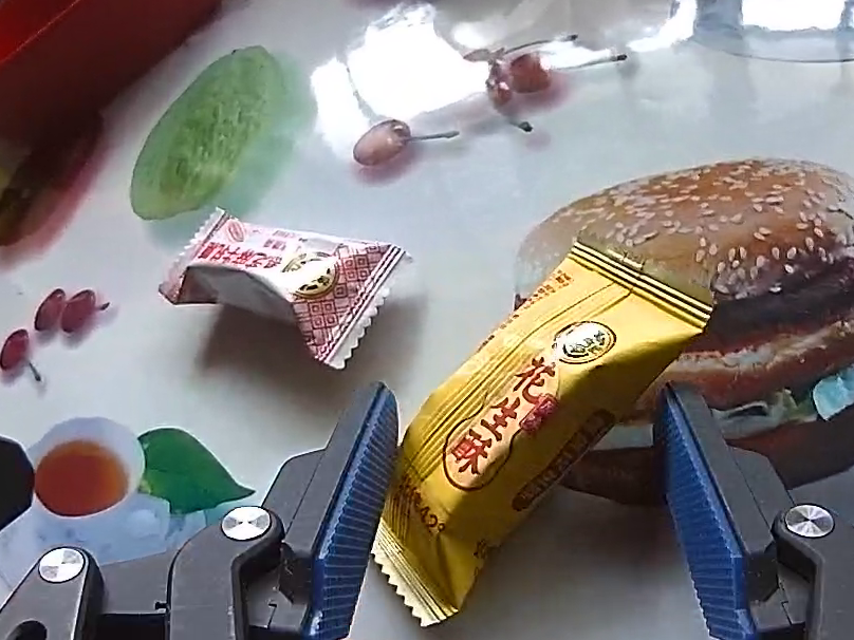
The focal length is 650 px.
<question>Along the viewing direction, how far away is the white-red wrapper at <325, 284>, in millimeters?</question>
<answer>Depth: 152 mm.</answer>
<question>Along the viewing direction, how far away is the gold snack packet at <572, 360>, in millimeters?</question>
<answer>Depth: 113 mm.</answer>
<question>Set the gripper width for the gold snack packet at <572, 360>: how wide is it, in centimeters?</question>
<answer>Best guess: 2.8 cm.</answer>
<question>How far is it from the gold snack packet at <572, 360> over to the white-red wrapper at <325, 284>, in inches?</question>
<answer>2.7 in</answer>
